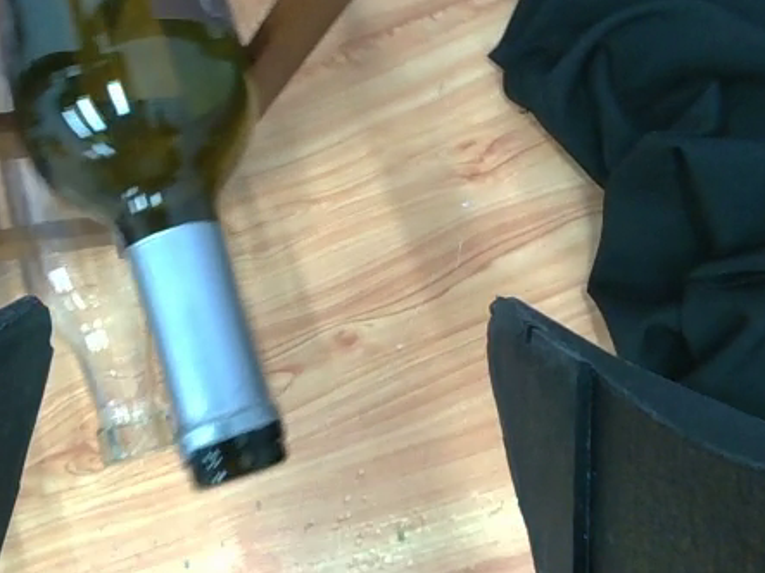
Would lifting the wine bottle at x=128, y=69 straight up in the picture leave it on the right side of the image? No
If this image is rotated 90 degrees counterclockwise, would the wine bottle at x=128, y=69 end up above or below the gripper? Below
